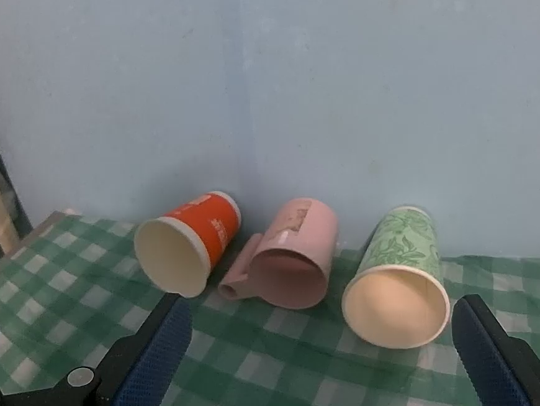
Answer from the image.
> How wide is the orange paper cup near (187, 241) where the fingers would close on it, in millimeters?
74 millimeters.
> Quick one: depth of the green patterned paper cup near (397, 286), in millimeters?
360 millimeters.
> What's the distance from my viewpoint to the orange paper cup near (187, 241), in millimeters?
338 millimeters.
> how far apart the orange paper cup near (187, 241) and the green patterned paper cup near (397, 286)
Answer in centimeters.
20.3 centimeters.
